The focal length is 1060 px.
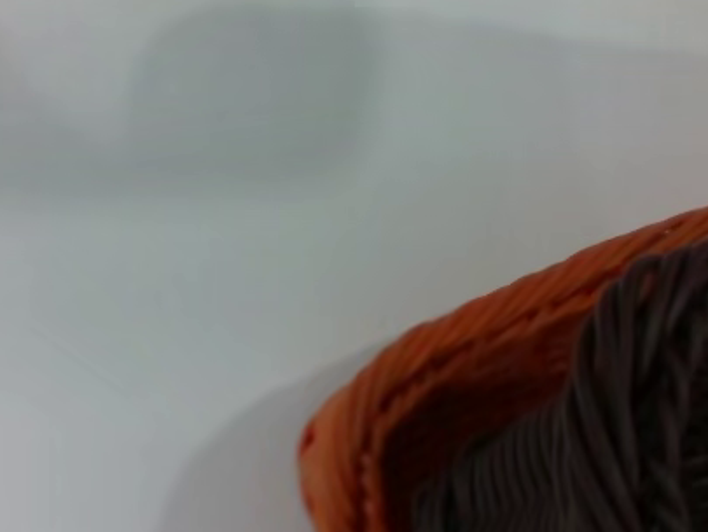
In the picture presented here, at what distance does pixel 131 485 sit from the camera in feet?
1.04

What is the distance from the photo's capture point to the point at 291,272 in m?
0.33

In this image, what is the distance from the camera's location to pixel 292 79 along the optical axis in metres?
0.33

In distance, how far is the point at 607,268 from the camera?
0.28m

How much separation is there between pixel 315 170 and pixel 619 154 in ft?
0.39

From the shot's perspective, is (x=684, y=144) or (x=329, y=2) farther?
(x=684, y=144)

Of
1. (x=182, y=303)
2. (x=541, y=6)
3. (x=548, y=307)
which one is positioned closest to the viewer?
(x=548, y=307)

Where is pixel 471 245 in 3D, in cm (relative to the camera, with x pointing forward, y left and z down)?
(35.9, -4.0, -0.7)

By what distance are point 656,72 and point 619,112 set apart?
0.85 inches

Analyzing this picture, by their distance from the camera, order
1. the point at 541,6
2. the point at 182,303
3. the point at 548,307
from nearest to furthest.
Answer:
the point at 548,307 < the point at 182,303 < the point at 541,6

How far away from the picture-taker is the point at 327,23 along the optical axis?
1.098 ft

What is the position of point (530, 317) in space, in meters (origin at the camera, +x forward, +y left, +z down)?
(0.269, -0.045, 0.013)

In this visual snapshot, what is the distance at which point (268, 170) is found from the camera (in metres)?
0.33

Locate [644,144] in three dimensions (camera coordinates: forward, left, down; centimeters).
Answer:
(38.6, -10.6, -4.4)

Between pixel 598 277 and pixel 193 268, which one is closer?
pixel 598 277

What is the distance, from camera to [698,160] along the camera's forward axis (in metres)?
0.40

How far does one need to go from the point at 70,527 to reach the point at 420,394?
0.12m

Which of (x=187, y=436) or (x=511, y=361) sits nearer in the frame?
(x=511, y=361)

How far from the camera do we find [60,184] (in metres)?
0.30

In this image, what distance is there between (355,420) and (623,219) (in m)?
0.18

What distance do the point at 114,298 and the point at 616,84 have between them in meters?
0.19

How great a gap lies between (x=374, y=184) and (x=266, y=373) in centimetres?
7.0

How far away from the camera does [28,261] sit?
302 mm
